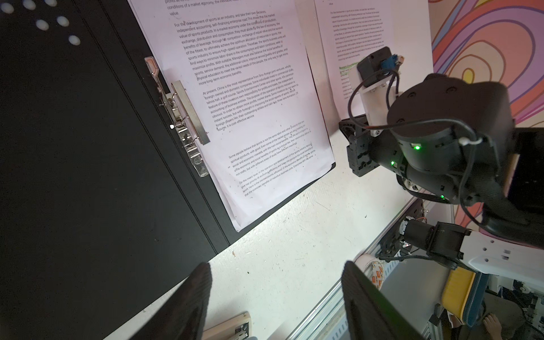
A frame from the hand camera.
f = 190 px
Estimate how far from the lens pixel [63, 284] is. Measure in millimeters. No need to be exact. Just the number.
195
Report the depth value at pixel [173, 76]. Measure in millimeters. No need to be exact. Just the number.
222
What depth does the camera see pixel [458, 123] at in millimeters? No need to be exact. Just the number.
146
depth from camera for pixel [78, 209]
Measure in millimeters. No need to be exact. Just the number.
194
What is the distance between the camera and pixel [301, 119] in millimeters? No need to be exact. Just the number.
318
Guess how far pixel [280, 252] is from the lens. Measure in millimeters. No need to be exact. Just the number.
330
